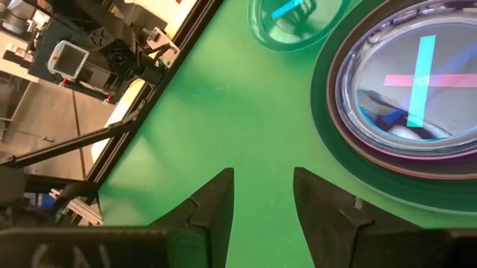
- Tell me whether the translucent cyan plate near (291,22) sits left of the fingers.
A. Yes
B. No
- B. No
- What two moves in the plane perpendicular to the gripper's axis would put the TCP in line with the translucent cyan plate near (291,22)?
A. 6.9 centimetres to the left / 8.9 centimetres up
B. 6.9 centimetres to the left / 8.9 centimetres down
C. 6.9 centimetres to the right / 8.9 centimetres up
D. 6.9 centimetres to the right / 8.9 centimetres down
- C. 6.9 centimetres to the right / 8.9 centimetres up
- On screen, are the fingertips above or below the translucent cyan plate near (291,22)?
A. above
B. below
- B. below
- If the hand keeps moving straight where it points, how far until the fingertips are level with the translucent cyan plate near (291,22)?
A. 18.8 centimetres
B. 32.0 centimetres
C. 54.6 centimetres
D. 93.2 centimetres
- B. 32.0 centimetres
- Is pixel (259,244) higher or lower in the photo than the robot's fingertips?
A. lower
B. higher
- A. lower
